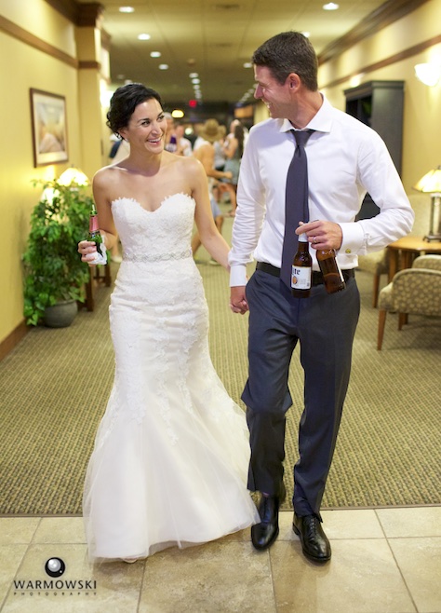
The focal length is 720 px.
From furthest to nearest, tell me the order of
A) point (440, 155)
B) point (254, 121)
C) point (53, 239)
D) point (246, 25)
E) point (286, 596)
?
point (254, 121) > point (246, 25) > point (440, 155) > point (53, 239) > point (286, 596)

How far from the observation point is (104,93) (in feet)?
35.0

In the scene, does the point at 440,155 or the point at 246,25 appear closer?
the point at 440,155

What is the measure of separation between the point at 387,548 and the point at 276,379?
2.76 ft

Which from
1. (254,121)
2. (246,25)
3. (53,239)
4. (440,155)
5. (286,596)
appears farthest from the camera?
(254,121)

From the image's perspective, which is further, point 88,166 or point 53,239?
point 88,166

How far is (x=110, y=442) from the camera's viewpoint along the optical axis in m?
2.77

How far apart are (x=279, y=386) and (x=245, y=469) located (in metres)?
0.59

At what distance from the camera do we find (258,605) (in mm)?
2488

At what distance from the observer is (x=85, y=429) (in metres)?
4.13

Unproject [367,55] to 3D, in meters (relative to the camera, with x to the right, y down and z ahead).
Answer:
(2.23, -3.82, 11.05)

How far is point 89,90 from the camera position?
976 centimetres

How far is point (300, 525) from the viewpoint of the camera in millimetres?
2834

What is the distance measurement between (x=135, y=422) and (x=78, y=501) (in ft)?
2.43

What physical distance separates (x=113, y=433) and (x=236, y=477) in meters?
0.53

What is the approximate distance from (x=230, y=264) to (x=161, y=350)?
1.45 ft

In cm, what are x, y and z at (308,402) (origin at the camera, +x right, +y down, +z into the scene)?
(33, 36, 268)

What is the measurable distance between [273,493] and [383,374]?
248 centimetres

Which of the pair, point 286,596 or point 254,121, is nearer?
point 286,596

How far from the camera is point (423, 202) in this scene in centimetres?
718

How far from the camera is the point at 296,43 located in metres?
2.41

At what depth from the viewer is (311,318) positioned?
2.53 meters

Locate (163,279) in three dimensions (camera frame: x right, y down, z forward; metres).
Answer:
(-0.23, -0.11, 2.96)
